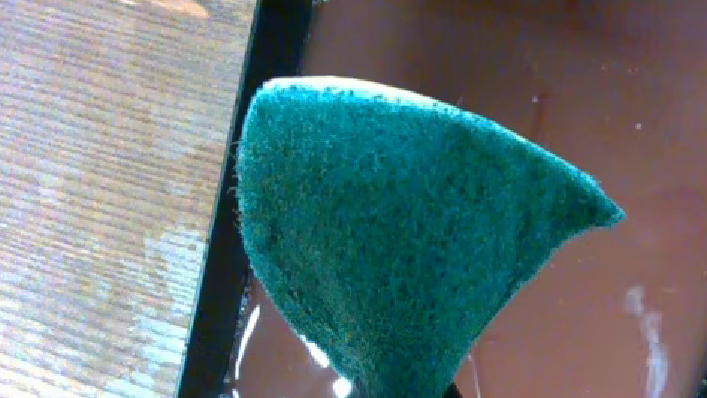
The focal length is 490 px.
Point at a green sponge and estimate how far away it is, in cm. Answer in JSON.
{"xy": [410, 211], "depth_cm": 7.5}
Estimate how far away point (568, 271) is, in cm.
18.0
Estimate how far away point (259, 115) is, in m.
0.080
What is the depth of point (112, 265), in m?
0.198
